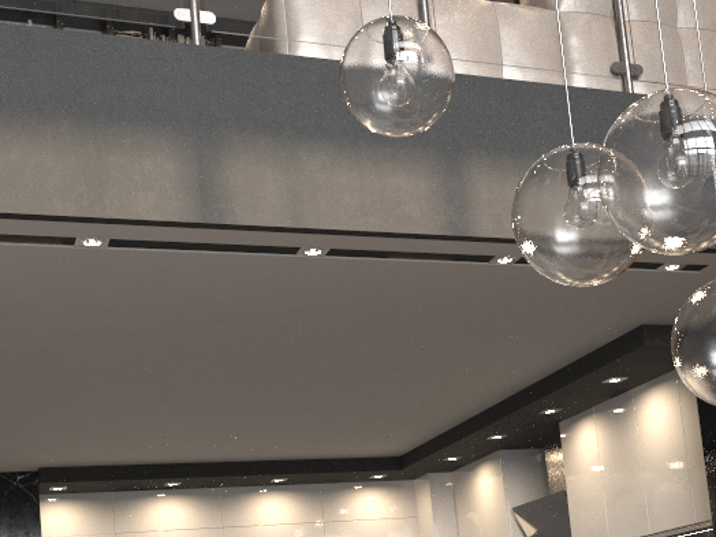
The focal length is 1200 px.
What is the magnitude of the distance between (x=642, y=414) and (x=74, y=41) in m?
3.61

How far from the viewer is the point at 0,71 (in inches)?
153

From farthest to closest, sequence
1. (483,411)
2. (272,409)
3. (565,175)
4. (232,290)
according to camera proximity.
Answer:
(483,411)
(272,409)
(232,290)
(565,175)

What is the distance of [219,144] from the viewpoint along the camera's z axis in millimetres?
4048

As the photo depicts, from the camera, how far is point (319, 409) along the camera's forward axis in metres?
6.73

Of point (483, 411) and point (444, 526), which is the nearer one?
point (483, 411)

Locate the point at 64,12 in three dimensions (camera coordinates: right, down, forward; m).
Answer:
(-0.91, -0.78, 4.12)

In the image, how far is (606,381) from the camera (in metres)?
6.19

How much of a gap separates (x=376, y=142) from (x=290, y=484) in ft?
15.9

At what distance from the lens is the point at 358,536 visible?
866cm

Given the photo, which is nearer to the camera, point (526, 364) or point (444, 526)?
point (526, 364)

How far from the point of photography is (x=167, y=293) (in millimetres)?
4579

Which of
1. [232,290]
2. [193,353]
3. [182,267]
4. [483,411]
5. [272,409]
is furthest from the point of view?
[483,411]

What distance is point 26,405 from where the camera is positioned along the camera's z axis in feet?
19.9

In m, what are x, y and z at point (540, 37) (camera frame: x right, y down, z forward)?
(0.69, -0.85, 4.71)

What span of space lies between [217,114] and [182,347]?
1.51 meters

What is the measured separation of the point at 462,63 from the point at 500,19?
0.79 feet

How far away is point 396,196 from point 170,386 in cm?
218

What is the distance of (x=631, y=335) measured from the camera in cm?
562

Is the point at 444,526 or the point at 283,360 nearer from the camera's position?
the point at 283,360

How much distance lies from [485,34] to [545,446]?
375 centimetres

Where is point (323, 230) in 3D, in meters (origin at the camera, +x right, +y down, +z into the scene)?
(-0.11, -0.12, 4.08)

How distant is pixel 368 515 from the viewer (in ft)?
28.6
